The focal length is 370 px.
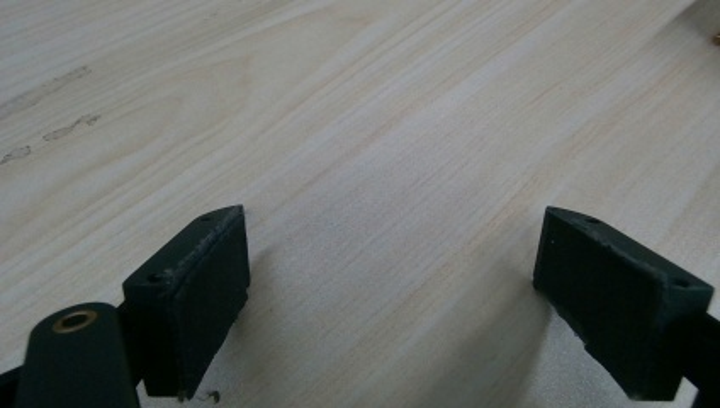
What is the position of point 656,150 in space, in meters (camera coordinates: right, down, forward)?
(0.103, -0.019, 0.128)

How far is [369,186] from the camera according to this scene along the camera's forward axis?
0.399 ft

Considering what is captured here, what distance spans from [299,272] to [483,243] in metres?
0.056

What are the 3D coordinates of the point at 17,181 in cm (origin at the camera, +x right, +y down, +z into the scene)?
(-11.5, -0.8, 12.3)

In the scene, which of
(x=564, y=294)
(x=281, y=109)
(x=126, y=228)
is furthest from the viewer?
(x=281, y=109)

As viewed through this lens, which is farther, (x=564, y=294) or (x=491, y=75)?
(x=491, y=75)

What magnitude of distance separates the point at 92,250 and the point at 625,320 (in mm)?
138

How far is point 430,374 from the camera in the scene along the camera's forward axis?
0.095 metres

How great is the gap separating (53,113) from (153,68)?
0.039 m

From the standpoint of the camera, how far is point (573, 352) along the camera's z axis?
96 millimetres

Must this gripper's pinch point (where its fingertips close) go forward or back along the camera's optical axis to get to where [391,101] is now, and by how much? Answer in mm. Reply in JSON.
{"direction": "forward", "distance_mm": 24}

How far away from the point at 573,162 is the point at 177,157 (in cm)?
13.6

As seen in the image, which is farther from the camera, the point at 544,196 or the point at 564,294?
the point at 544,196

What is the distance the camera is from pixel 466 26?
158mm

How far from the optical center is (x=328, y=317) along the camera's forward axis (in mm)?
102

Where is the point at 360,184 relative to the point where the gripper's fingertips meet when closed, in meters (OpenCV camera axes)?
(-0.009, -0.014, 0.008)

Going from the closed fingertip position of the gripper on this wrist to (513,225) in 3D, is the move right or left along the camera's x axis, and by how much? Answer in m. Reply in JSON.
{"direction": "right", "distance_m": 0.038}

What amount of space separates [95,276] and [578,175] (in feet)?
0.508

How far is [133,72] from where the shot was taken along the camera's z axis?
14.6cm

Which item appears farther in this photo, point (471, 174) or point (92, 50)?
point (92, 50)

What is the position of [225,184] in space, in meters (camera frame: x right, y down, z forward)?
(-0.045, -0.007, 0.122)

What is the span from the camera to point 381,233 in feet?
0.373

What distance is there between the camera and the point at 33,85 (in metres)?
0.142

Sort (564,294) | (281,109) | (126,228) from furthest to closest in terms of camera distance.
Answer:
(281,109), (126,228), (564,294)

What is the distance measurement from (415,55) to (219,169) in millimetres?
89

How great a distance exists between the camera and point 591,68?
14.6 centimetres

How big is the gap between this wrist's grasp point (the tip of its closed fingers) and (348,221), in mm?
13
